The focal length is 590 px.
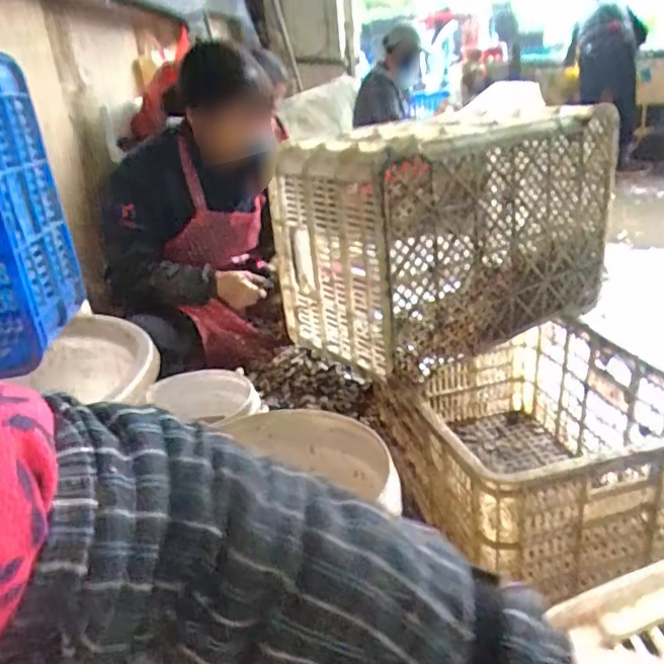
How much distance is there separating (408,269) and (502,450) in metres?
0.64

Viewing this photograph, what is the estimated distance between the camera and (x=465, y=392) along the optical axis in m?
1.43

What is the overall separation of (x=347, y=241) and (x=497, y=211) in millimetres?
268

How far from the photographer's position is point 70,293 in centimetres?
96.1

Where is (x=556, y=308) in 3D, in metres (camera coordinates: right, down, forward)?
(0.445, -0.047, 1.161)

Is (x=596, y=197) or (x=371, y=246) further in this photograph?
(x=596, y=197)

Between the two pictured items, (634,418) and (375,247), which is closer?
(375,247)

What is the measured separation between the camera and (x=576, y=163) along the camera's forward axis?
106.4 cm

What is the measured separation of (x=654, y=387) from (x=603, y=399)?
0.486ft

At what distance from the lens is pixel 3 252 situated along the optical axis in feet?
3.06

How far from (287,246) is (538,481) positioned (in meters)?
0.60

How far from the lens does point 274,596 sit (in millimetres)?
260

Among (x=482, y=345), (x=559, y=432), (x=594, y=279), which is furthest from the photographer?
(x=559, y=432)

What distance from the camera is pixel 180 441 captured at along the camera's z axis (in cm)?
28.5

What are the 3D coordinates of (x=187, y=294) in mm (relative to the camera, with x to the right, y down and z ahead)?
(-344, -90, 1395)

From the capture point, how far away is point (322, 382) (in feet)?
4.36

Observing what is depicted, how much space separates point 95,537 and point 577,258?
1.11 metres

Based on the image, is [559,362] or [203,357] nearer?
[559,362]

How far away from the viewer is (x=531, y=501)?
0.80m

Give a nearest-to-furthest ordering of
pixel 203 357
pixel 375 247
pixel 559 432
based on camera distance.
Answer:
pixel 375 247
pixel 559 432
pixel 203 357

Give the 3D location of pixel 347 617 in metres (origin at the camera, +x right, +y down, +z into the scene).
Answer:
(0.007, 0.126, 0.258)

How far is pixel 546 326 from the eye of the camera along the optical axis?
50.99 inches

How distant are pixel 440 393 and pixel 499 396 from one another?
0.15m
